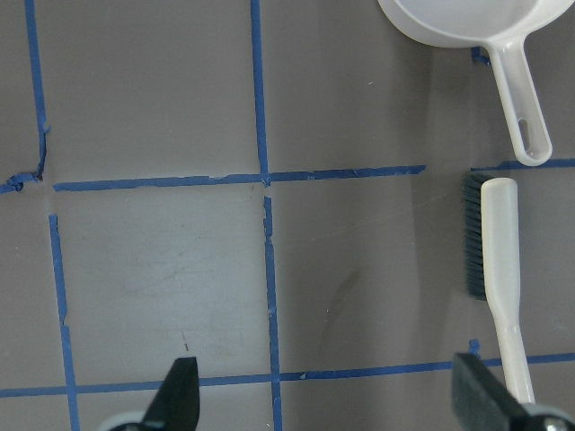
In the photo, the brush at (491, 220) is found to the right of the gripper.
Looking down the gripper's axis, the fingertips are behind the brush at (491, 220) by 27.6 centimeters.
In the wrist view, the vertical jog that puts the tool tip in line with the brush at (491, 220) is 2.3 centimeters up.
